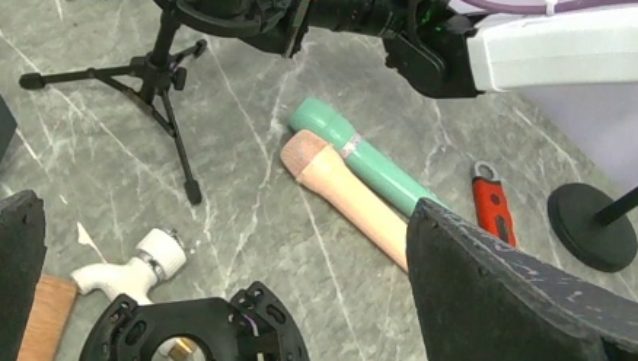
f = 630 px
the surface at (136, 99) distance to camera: 59.0 centimetres.
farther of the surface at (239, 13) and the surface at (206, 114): The surface at (206, 114).
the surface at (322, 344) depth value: 54.4 centimetres.
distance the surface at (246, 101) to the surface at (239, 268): 19.2 centimetres.
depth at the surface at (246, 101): 65.5 centimetres.
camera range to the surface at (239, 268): 54.8 centimetres.
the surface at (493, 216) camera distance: 68.9 centimetres.
